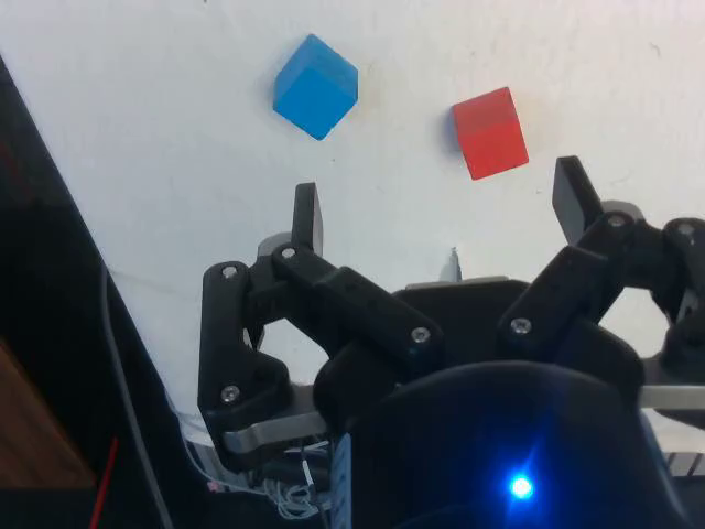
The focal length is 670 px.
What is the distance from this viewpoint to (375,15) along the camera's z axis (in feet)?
1.73

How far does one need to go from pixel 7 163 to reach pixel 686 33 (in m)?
1.53

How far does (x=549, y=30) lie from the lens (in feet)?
1.75

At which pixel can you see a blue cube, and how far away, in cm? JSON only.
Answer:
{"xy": [316, 86], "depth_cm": 51.5}

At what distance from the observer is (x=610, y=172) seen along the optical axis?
0.63 metres

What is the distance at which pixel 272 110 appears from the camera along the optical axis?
0.59 meters

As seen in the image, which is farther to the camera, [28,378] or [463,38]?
[28,378]

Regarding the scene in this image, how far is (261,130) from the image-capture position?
1.976 feet

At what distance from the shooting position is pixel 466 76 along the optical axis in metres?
0.56

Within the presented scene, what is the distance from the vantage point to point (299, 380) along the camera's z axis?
0.87m

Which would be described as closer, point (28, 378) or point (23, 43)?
point (23, 43)

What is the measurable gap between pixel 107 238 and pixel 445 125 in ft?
1.20

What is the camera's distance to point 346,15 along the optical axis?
0.53m

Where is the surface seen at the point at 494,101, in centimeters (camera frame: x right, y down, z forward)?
(11.6, -14.6, 56.2)

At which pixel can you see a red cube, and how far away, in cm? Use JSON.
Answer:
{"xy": [489, 133], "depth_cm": 54.6}

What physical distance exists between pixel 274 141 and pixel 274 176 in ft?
0.13

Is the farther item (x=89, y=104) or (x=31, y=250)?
(x=31, y=250)

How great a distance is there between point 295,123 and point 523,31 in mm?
195

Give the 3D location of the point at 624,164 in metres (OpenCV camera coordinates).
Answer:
(0.249, -0.103, 0.624)
